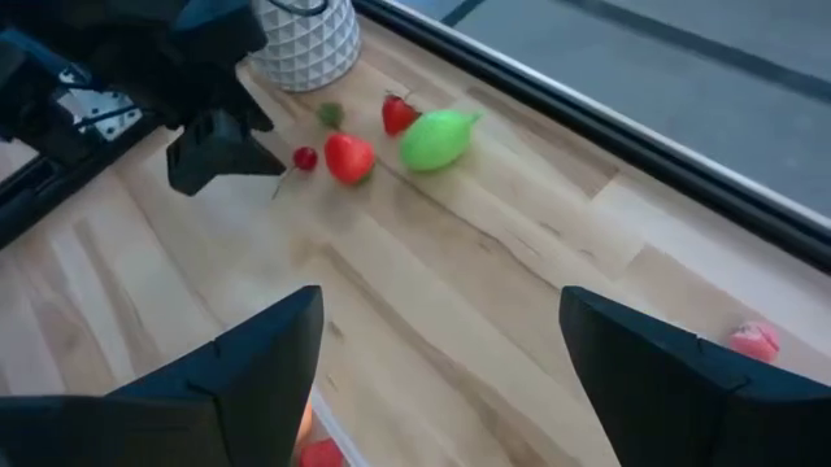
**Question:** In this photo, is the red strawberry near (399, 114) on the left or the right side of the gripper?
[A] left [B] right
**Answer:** A

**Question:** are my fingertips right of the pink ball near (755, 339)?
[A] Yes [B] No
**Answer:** B

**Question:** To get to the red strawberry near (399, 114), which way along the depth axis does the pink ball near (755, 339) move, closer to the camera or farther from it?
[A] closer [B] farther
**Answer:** B

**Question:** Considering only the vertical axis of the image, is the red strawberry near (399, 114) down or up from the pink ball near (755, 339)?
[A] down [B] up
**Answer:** B

